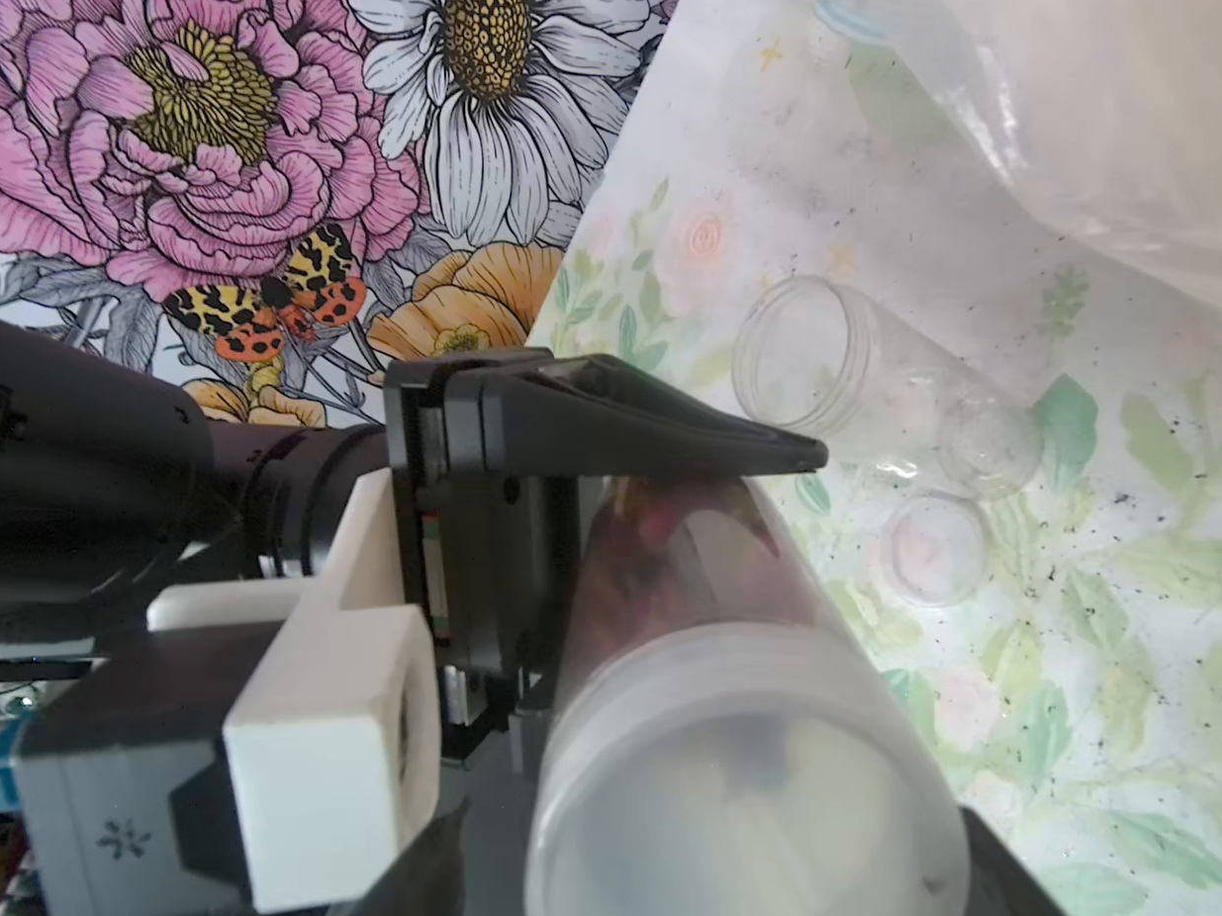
(1) Do you know how wide the loose lid is (centimeters)?
Solution: 6.0
(2) The loose lid or the empty jar, which one's closer?
Solution: empty jar
(3) Estimate how far the loose lid seen at [932, 546] lies from the empty jar seen at [800, 358] in the physical scene. Measure in centimeters.
Solution: 18.5
